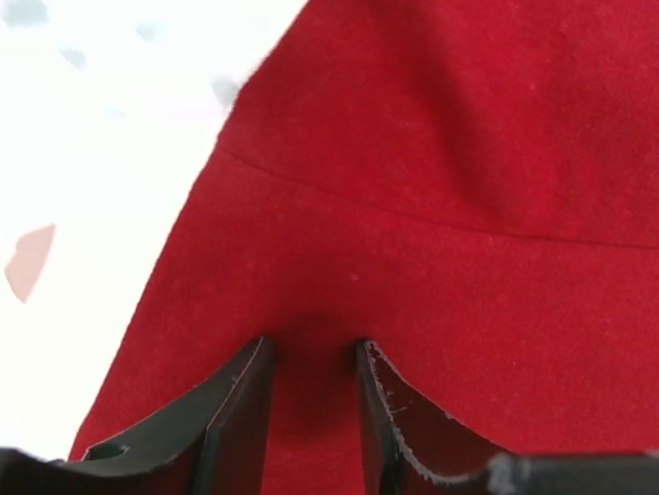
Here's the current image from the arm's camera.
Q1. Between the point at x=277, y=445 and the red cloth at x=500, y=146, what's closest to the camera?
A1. The red cloth at x=500, y=146

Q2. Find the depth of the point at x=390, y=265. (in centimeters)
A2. Roughly 13.9 centimeters

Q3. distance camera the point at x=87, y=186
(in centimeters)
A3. Roughly 14.2 centimeters

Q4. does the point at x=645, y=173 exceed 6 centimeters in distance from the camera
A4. Yep

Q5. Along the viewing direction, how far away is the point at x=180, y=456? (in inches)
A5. Roughly 2.6 inches

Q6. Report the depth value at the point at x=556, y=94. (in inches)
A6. Roughly 5.1 inches

